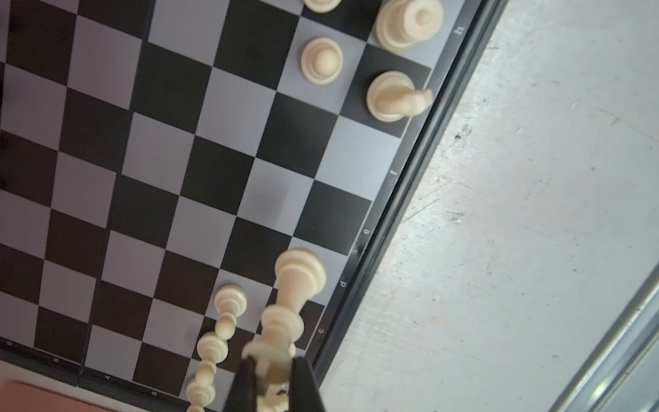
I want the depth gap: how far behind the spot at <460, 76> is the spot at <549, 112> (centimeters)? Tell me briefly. Something like 3.2 cm.
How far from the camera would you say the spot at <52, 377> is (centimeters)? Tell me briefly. It's about 17.3 cm away.
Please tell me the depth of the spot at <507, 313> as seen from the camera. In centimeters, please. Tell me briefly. Maybe 21.2 cm.
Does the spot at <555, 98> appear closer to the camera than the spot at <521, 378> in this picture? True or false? True
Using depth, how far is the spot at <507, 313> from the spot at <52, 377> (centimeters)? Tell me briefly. Just about 25.2 cm.
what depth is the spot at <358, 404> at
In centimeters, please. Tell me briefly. 22.7 cm, roughly.
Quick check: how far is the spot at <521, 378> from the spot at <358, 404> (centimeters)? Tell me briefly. Approximately 9.3 cm.
